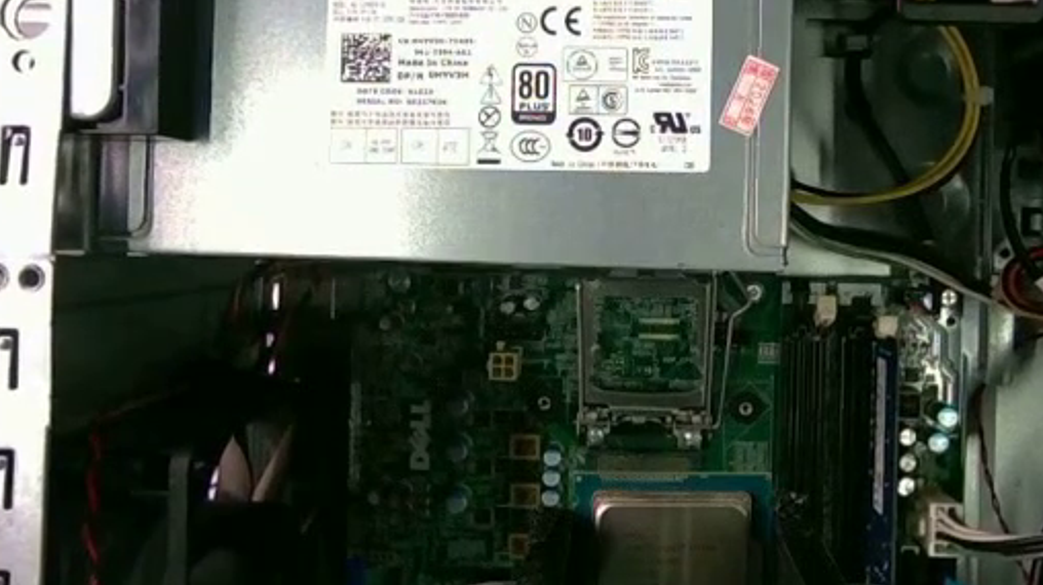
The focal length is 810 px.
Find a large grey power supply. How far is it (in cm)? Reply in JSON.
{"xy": [465, 68], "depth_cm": 16.3}
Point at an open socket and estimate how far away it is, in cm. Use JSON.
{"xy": [647, 341], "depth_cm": 30.3}
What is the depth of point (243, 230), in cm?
16.3
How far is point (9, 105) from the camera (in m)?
0.150
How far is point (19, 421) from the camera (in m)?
0.148
